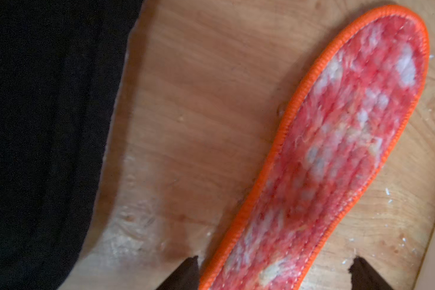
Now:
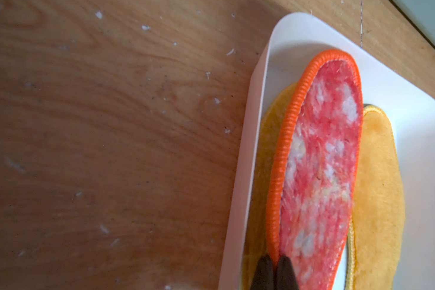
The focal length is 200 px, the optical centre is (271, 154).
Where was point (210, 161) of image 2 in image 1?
out of view
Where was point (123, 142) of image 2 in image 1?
[405, 138]
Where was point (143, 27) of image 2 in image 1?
[430, 56]
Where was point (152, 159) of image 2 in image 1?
[415, 152]
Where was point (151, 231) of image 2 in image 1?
[405, 201]
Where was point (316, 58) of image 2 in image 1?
moved
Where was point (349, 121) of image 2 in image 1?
moved
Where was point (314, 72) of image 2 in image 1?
moved
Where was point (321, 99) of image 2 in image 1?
moved
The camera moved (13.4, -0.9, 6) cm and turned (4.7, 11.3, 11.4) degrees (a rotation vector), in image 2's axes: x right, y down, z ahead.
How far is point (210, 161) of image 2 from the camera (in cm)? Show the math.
Match in image 1: out of view, so can't triangulate
Depth by eye: about 11.6 cm
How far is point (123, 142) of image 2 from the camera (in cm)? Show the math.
Match in image 1: (405, 138)
Lens distortion: small
Corrected for the turn = (405, 138) rotated by (-4.7, -11.3, -11.4) degrees = (350, 135)
Shift in x = 350 - 123 = 227 px
Pixels from centre = 350 - 271 = 79 px
Depth = (focal length * move right - pixels from centre * move ahead) / shift = (200 * 13.4 - 79 * 6) / 227 = (2680 - 474) / 227 = 2206 / 227 = 9.7 cm
